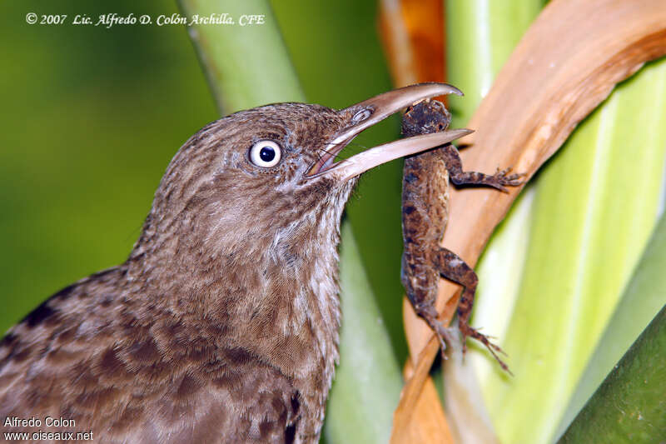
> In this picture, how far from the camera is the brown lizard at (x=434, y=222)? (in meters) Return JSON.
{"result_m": 0.170}
